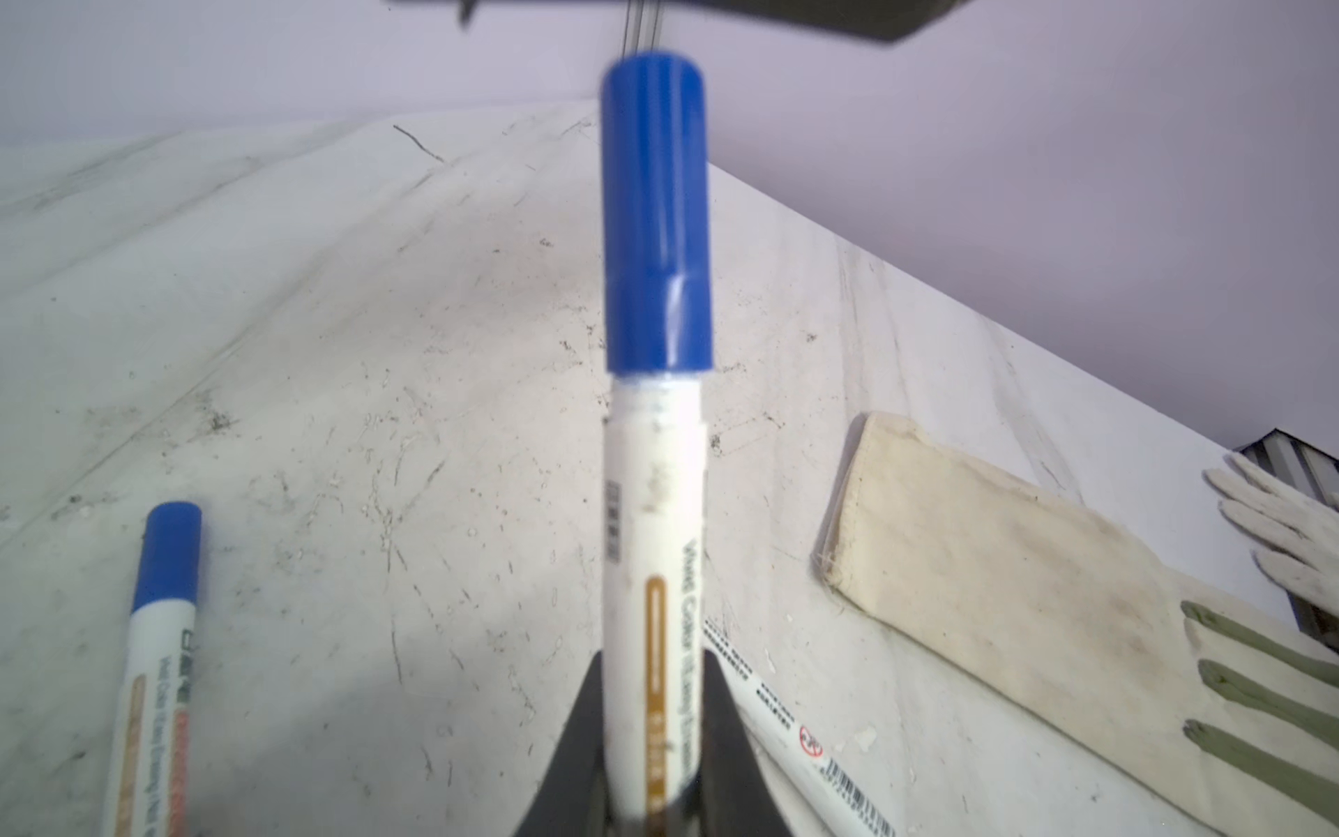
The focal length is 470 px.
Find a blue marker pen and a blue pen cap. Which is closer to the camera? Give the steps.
Blue marker pen: at (146, 782), depth ≈ 11.5 cm
Blue pen cap: at (169, 556), depth ≈ 14.7 cm
Compare the depths: 11.5 < 14.7
Answer: blue marker pen
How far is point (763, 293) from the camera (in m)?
0.362
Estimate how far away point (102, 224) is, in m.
0.248
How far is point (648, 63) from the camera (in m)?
0.047
